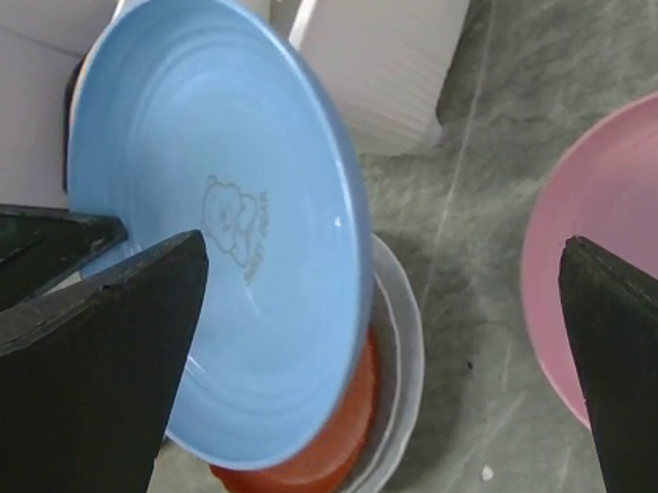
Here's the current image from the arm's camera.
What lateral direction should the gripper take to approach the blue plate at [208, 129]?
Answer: Left
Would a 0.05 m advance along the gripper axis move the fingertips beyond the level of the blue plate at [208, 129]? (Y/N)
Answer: N
